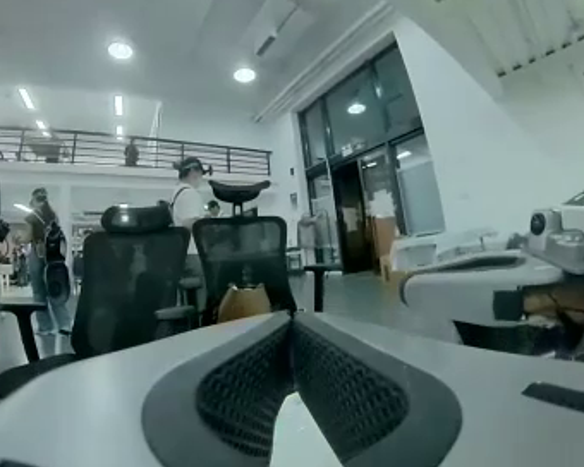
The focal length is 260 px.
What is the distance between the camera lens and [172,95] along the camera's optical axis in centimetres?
588.8

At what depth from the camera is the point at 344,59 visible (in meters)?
4.756

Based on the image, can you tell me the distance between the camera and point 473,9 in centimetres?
145.6

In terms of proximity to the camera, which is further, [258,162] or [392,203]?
[258,162]

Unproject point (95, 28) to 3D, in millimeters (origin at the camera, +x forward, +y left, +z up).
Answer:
(3464, 4054, 4016)

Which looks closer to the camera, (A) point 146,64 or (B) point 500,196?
(B) point 500,196

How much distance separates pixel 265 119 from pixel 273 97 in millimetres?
861

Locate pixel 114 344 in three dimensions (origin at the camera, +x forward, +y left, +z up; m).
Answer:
(0.932, 0.726, -0.480)

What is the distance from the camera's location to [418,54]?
3.487m

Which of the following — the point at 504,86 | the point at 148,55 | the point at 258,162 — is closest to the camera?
the point at 504,86

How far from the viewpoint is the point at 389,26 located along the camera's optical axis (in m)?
3.793

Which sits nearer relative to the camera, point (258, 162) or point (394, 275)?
point (394, 275)

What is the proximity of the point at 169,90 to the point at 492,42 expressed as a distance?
271.49 inches

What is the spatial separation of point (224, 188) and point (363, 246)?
4737 mm

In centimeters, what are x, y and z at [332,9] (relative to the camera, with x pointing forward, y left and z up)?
(412.1, -86.2, 458.8)

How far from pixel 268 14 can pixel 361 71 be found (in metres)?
2.367

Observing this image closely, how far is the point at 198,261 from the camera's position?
130.5 cm

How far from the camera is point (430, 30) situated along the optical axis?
155.4 centimetres

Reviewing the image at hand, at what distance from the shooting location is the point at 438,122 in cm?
349.6

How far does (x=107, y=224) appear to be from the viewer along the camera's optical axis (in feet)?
3.649

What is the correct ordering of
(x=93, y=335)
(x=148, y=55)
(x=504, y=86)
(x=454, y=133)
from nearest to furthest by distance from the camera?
(x=93, y=335) < (x=504, y=86) < (x=454, y=133) < (x=148, y=55)

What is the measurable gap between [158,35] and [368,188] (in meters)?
5.669

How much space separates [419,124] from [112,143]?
21.524 feet
